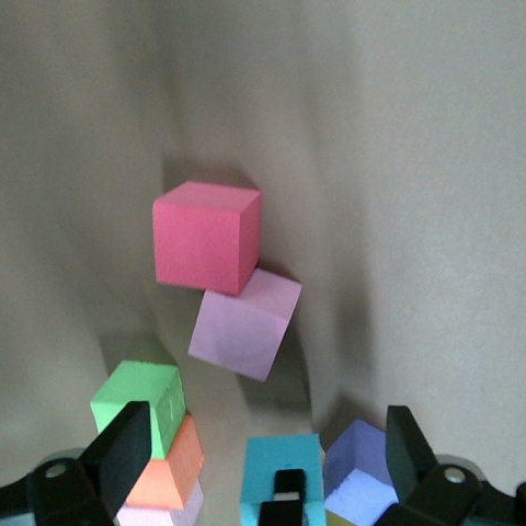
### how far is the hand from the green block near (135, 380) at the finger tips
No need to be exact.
267 mm

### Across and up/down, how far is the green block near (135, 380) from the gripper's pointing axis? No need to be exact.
left by 138 mm, down by 62 mm

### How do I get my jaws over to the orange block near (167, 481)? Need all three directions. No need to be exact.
left by 109 mm, down by 154 mm, forward by 211 mm

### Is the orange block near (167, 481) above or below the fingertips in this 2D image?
below

